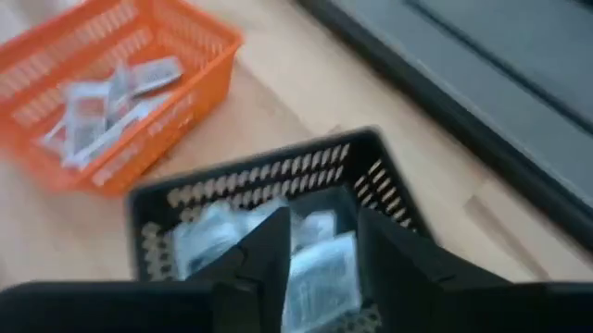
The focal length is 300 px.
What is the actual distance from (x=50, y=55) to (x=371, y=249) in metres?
0.250

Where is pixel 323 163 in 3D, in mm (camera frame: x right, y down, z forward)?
(18, -3, 207)

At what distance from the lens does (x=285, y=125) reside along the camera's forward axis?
25.9 cm

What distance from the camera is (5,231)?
0.199 meters

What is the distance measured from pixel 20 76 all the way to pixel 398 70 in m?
0.297

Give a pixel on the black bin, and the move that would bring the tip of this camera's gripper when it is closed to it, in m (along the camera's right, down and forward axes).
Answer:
[269, 180], offset (-0.030, -0.010, 0.090)

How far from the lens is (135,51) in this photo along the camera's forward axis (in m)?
0.257

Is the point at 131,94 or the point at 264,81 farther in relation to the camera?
the point at 264,81

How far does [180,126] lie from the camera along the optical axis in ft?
0.708

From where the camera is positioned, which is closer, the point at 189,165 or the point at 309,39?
the point at 189,165

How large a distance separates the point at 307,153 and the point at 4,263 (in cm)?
20.7

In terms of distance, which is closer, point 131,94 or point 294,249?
point 294,249

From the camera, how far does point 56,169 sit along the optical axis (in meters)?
0.165

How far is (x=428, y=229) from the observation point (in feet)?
0.563

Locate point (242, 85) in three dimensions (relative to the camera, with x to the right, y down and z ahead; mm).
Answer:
(-51, -76, 276)

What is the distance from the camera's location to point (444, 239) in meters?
0.222

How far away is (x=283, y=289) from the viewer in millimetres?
89

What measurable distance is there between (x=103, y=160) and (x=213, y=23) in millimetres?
130
